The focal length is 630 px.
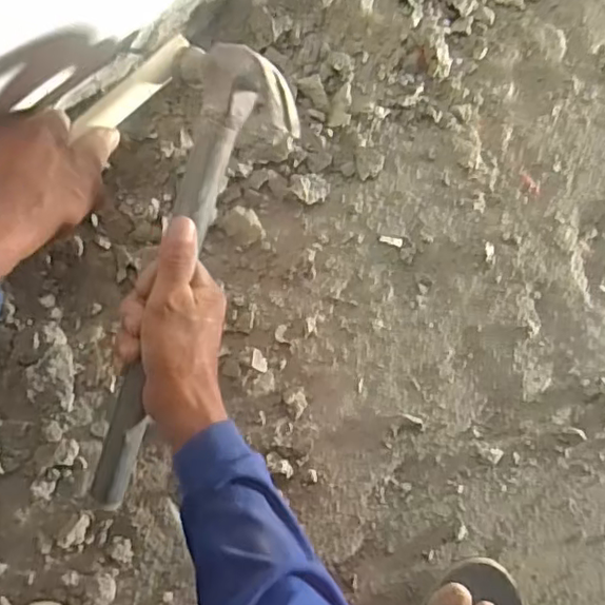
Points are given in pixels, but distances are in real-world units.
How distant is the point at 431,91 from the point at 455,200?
0.102 m

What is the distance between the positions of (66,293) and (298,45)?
0.293 meters

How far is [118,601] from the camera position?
54.5cm

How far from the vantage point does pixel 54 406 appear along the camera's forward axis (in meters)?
0.521

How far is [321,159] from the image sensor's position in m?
0.561

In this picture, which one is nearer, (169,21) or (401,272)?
(169,21)

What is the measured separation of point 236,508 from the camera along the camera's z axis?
38.5 cm

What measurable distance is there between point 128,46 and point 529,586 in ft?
1.961

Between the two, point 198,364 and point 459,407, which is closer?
point 198,364

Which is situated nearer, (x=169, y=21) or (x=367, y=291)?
(x=169, y=21)

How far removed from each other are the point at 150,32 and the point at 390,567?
1.662ft

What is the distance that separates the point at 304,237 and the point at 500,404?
240 mm

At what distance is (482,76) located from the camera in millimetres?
582

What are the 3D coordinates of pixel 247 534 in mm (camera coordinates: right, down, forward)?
(-34, 141, 380)

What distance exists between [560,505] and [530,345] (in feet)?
0.517

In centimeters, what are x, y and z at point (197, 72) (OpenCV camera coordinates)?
(-7.4, -16.3, 44.3)

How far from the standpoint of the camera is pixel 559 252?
0.591 meters

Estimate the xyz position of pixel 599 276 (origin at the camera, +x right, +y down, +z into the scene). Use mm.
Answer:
(284, -25, 600)

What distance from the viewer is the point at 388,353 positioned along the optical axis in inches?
22.60

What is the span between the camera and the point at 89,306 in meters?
0.534

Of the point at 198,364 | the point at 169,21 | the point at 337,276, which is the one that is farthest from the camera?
the point at 337,276

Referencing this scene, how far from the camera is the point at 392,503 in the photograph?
580mm

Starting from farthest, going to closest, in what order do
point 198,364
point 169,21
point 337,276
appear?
point 337,276, point 169,21, point 198,364
